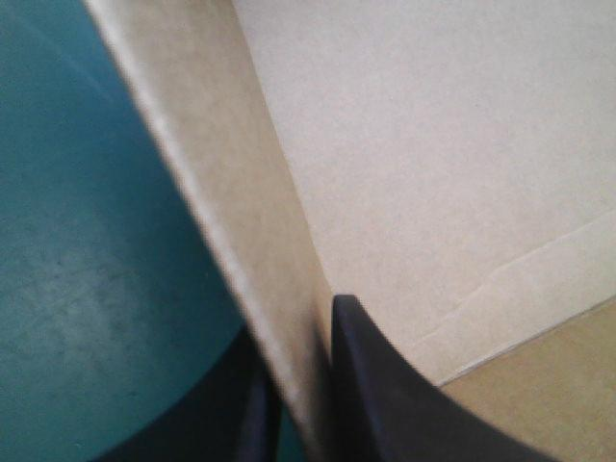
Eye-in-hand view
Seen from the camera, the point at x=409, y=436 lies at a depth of 0.063 m.
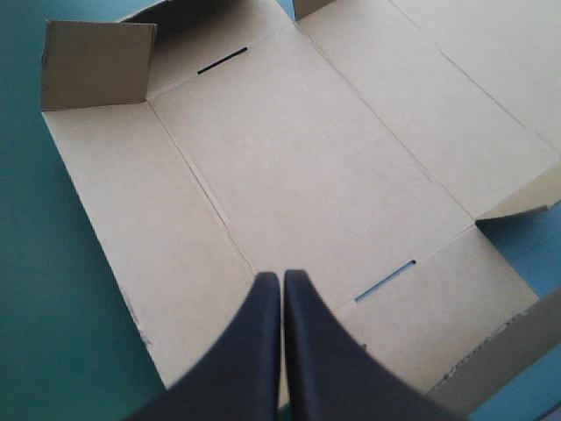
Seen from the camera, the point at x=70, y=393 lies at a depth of 0.337 m.
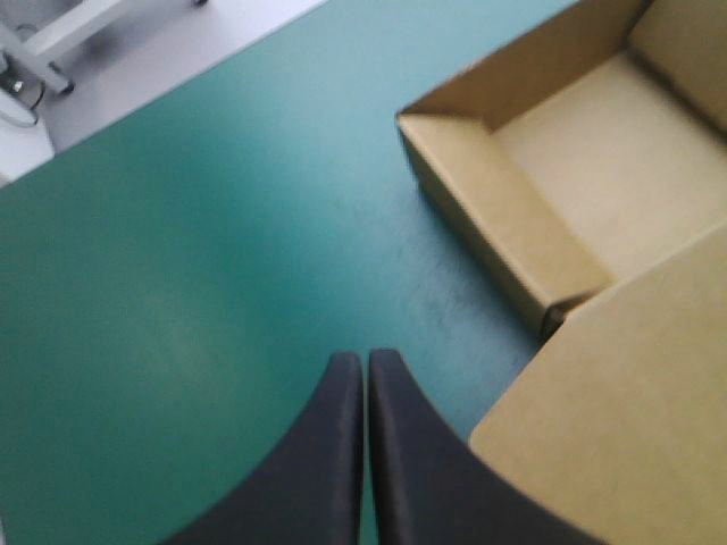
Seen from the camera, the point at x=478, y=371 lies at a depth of 0.437 m.
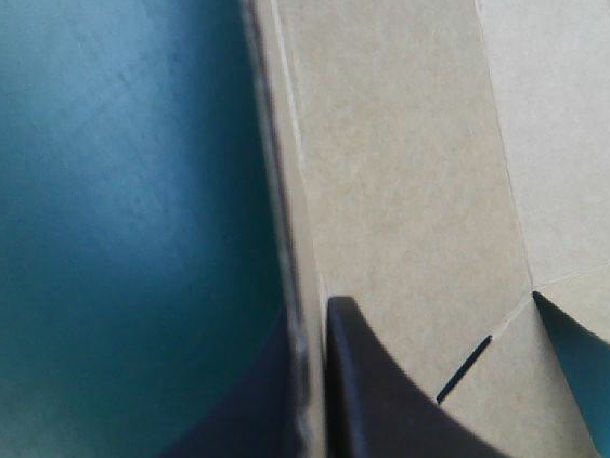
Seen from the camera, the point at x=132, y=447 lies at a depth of 0.264 m.
